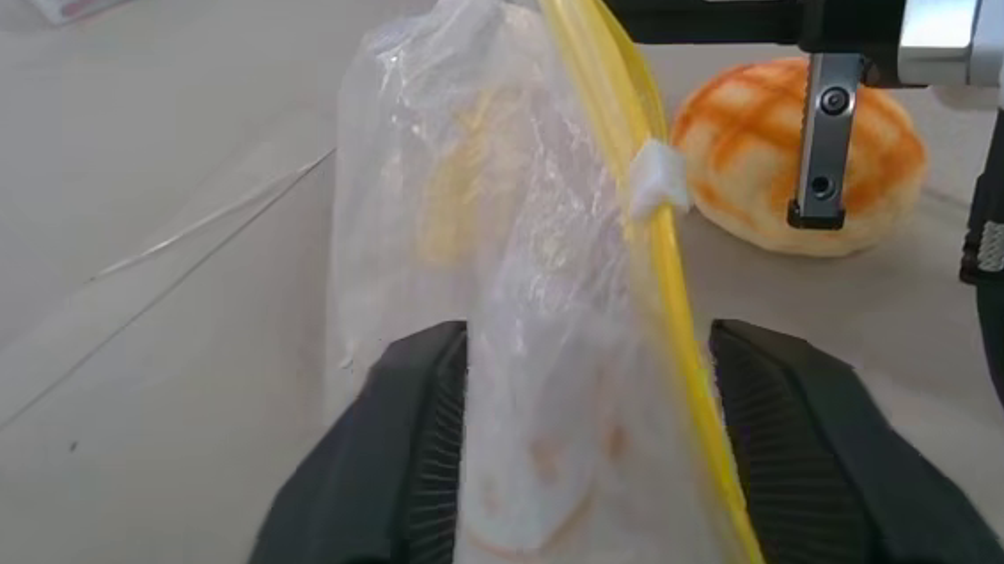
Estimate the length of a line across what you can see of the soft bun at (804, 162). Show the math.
Physical size ≈ 8.9 cm
Edge pixels: (679, 112), (913, 206)
Size in pixels = √((913 − 679)² + (206 − 112)²) = 252 px
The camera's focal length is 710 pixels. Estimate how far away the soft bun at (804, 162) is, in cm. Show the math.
Depth = focal length × physical size / size in pixels = 710 × 8.9 / 252 = 25.1 cm
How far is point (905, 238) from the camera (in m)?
0.26
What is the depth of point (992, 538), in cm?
6.3
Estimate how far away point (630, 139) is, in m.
0.09
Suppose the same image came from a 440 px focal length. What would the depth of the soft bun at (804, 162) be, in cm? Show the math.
Depth = focal length × physical size / size in pixels = 440 × 8.9 / 252 = 15.5 cm
